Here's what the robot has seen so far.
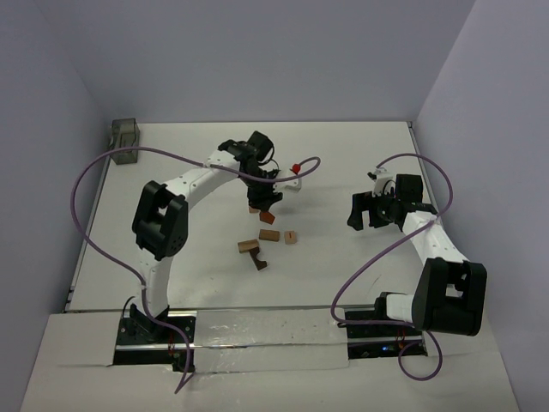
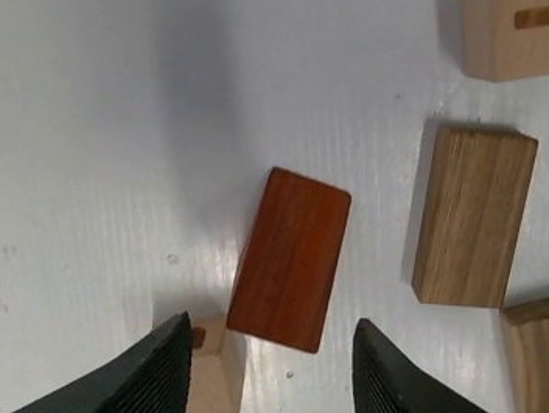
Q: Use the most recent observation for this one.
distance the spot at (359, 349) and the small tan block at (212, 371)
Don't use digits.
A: eight centimetres
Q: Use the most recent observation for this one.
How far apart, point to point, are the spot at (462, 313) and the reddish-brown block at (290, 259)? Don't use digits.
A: seven centimetres
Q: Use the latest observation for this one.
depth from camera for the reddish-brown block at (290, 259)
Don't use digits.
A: nineteen centimetres
